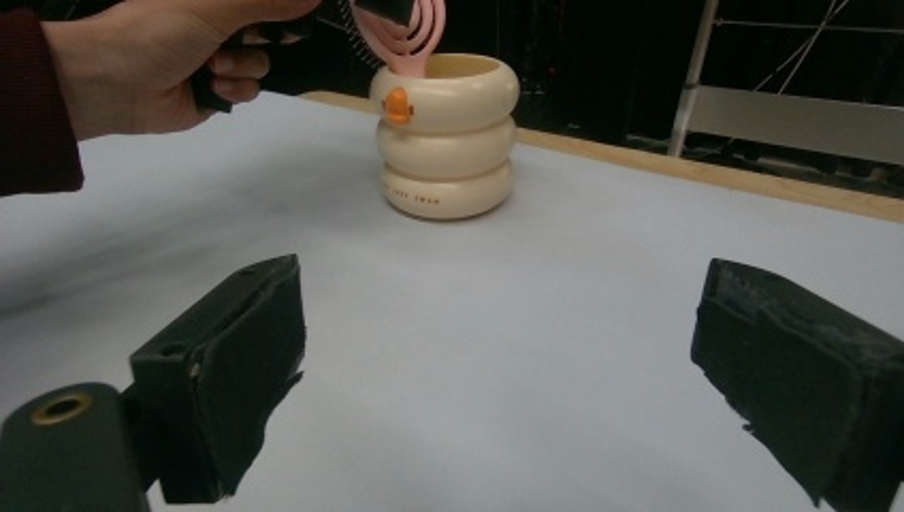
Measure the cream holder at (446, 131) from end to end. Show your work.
Real size ~ 9.6 cm
Edges: (376, 136), (514, 136)
Apparent size = 514 - 376 = 138 px
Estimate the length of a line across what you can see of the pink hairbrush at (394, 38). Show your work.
Real size ~ 5.1 cm
Edges: (363, 38), (438, 38)
Apparent size = 438 - 363 = 75 px
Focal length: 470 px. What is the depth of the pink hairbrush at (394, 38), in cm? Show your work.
Distance from the camera = focal length * real size / apparent size = 470 * 5.1 / 75 = 32.0 cm
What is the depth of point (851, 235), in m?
0.309
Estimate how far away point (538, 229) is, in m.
0.326
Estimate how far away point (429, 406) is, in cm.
20.4
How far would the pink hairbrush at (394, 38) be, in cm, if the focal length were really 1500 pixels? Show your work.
Distance from the camera = focal length * real size / apparent size = 1500 * 5.1 / 75 = 102.0 cm
